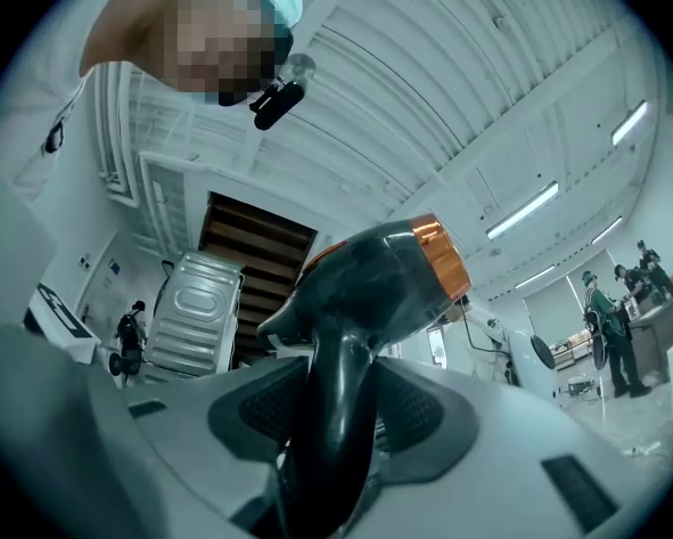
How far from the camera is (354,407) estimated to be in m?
0.07

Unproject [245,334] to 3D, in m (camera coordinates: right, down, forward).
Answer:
(-1.374, 0.971, 2.337)

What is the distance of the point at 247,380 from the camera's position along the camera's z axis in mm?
61

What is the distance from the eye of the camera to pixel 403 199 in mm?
1837

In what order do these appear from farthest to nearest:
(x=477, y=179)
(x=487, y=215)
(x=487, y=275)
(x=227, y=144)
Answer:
(x=487, y=275) > (x=487, y=215) > (x=477, y=179) > (x=227, y=144)

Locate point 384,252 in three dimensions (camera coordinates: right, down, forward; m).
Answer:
(0.025, -0.009, 0.088)

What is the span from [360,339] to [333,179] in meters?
1.80

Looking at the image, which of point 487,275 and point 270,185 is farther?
point 487,275

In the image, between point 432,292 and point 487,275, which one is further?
point 487,275

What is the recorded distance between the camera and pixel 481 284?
3.62m

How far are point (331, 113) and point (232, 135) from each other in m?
0.88

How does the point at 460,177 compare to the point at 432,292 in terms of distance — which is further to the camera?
the point at 460,177

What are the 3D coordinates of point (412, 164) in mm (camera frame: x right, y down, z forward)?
(747, -1041, 1469)

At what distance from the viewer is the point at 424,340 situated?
63.54 inches

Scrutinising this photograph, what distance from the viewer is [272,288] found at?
86.49 inches

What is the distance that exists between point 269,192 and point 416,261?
165.8 centimetres

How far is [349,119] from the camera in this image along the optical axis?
3.772ft

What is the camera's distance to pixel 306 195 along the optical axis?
164.2 centimetres

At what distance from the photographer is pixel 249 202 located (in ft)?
4.95

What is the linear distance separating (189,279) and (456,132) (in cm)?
250.8

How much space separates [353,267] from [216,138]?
1.94 m

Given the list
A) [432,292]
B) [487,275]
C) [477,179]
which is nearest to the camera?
[432,292]

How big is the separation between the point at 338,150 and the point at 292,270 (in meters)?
1.51
